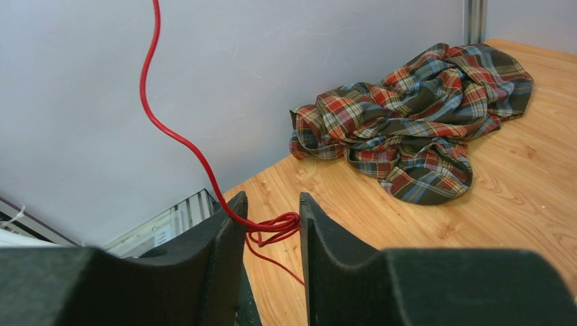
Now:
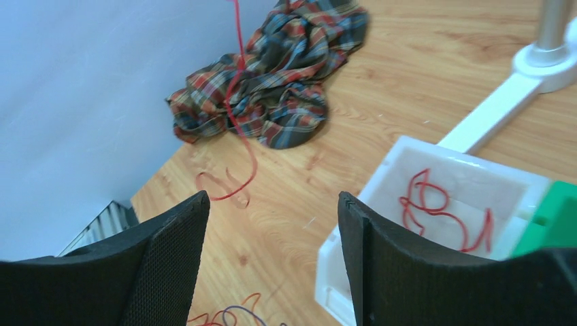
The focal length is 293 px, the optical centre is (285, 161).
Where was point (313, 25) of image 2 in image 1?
[472, 81]
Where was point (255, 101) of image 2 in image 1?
[391, 144]
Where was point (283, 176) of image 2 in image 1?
[407, 234]
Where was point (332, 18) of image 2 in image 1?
[493, 78]
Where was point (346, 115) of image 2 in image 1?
[494, 191]
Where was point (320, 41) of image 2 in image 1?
[479, 101]
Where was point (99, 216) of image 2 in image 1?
[188, 199]
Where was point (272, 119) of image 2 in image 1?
[403, 167]
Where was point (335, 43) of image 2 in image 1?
[491, 106]
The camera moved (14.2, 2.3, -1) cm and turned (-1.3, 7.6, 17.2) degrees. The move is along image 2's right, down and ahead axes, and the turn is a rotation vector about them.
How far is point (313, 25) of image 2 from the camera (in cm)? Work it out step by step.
Match in image 1: (472, 81)
Lens distortion: small
Corrected for the turn = (472, 81) rotated by (1.3, -7.6, -17.2) degrees = (393, 36)
Shift in x = 393 - 313 = 80 px
Pixels from centre = 393 - 285 = 108 px
Depth = (focal length · move right - pixels from centre · move ahead) / shift = (293 · 14.2 - 108 · (-1)) / 80 = (4160.6 - (-108)) / 80 = 4268.6 / 80 = 53.4 cm
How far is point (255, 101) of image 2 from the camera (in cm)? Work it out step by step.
Match in image 1: (391, 144)
Lens distortion: small
Corrected for the turn = (391, 144) rotated by (1.3, -7.6, -17.2) degrees = (339, 114)
Shift in x = 339 - 255 = 84 px
Pixels from centre = 339 - 285 = 54 px
Depth = (focal length · move right - pixels from centre · move ahead) / shift = (293 · 14.2 - 54 · (-1)) / 84 = (4160.6 - (-54)) / 84 = 4214.6 / 84 = 50.2 cm
